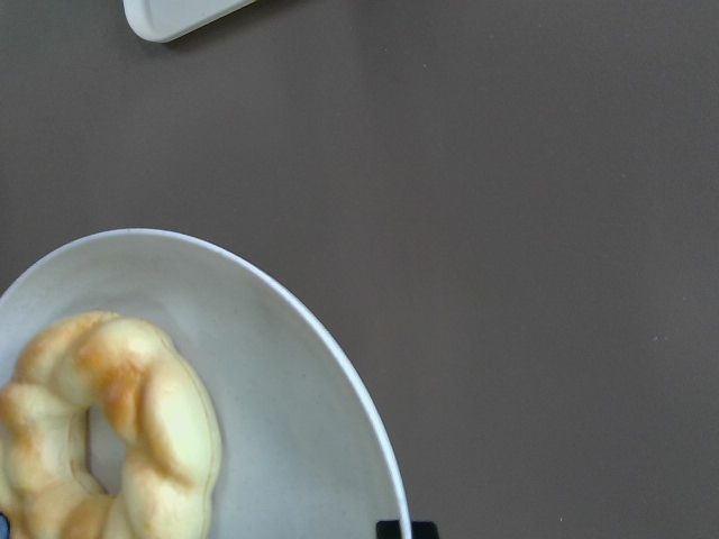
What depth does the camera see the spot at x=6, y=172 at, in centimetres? 46.6 centimetres.
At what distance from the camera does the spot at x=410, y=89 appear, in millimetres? 322 millimetres.
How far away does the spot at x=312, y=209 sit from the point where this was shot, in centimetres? 35.0 centimetres.
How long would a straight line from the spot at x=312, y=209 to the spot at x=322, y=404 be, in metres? 0.206 metres.
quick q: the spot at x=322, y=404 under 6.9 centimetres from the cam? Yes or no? No.
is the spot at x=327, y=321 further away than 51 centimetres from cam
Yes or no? No.
